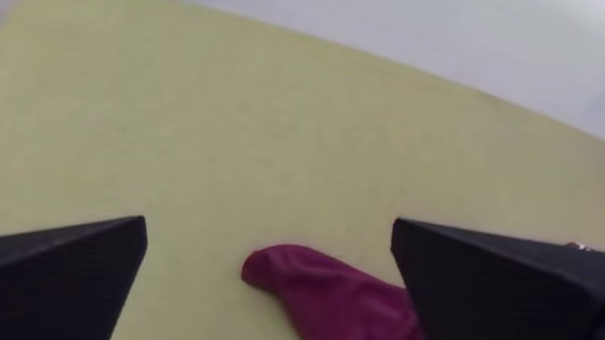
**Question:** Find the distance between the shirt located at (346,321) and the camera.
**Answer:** roughly 28.5 centimeters

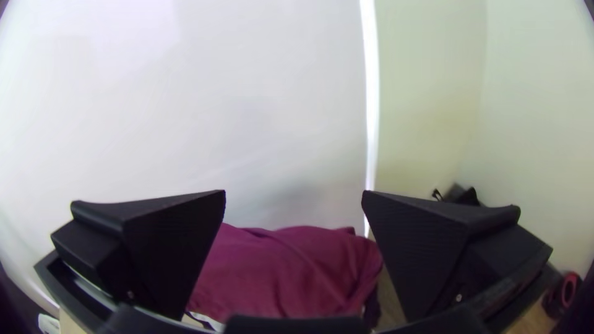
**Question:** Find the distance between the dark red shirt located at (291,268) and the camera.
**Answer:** roughly 25.4 centimeters

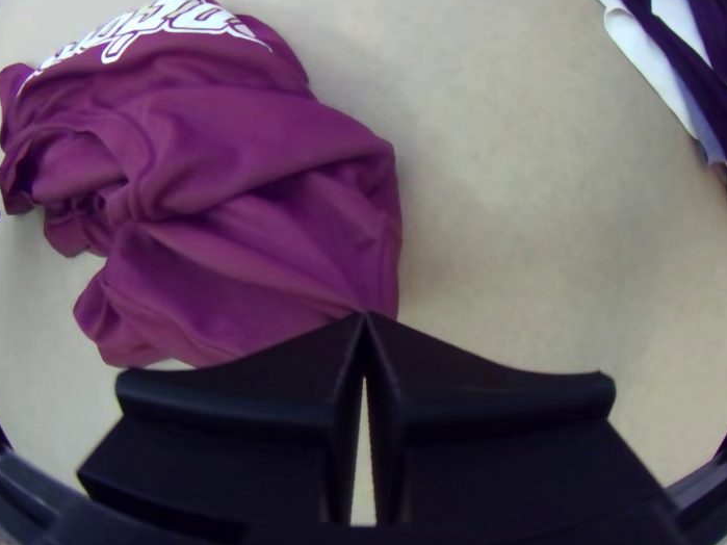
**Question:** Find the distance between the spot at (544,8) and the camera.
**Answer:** roughly 18.4 centimeters

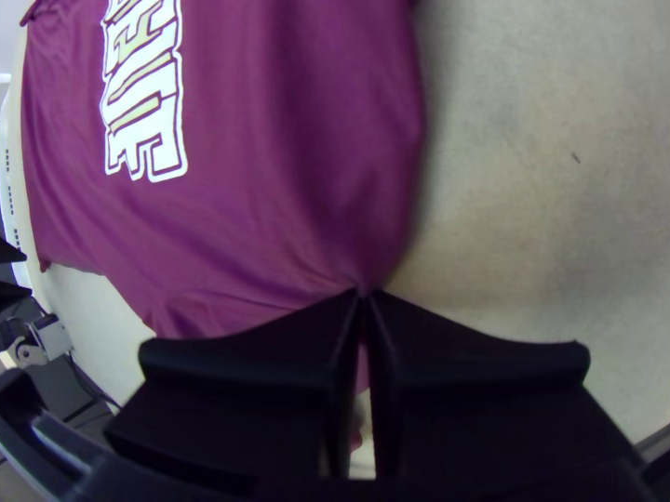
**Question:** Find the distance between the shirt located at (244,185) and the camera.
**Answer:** roughly 11.5 centimeters

